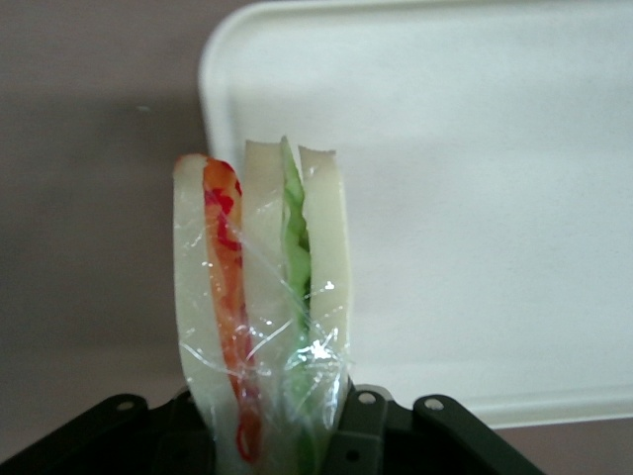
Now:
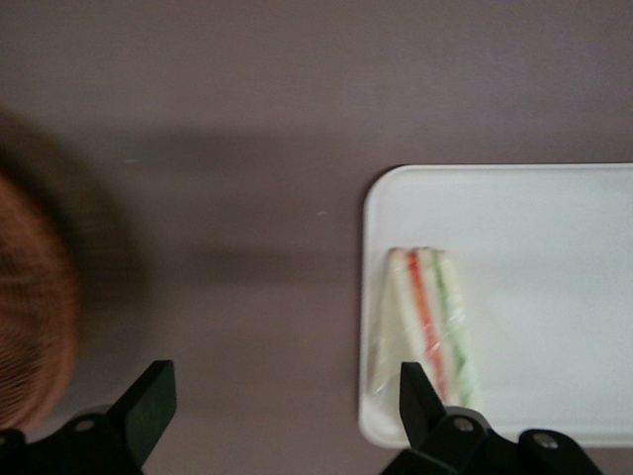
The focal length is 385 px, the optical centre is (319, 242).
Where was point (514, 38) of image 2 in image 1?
out of view
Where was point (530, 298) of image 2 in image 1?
[483, 229]
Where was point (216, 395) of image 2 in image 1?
[55, 396]
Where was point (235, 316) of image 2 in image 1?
[52, 284]
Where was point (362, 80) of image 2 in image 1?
out of view
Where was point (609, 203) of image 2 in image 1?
[598, 69]
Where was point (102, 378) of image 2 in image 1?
out of view
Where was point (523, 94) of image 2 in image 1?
out of view
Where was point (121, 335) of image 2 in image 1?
out of view
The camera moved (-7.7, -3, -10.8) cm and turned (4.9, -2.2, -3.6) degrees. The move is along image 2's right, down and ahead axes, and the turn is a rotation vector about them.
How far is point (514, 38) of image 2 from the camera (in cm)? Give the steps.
Same point in image 1: out of view, so can't triangulate
Depth ≈ 26.2 cm
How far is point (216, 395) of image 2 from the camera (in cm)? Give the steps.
Same point in image 1: (55, 396)
Lens distortion: small
With the camera's turn undone = (55, 396) rotated by (-4.9, 2.2, 3.6) degrees = (57, 414)
Parallax in x = 57 − 216 = -159 px
Pixels from centre = 57 − 319 = -262 px
Depth = (focal length × move right − pixels from centre × move ahead) / parallax = (385 × (-7.7) − (-262) × (-10.8)) / (-159) = (-2964.5 − 2829.6) / (-159) = -5794.1 / (-159) = 36.4 cm
